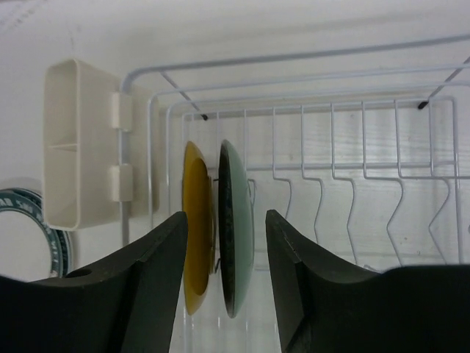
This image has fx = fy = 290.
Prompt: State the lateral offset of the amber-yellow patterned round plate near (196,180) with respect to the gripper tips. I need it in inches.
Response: left: 0.9

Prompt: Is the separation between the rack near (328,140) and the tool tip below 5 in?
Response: No.

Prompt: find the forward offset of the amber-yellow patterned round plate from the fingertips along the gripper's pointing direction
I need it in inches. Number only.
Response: 2.2

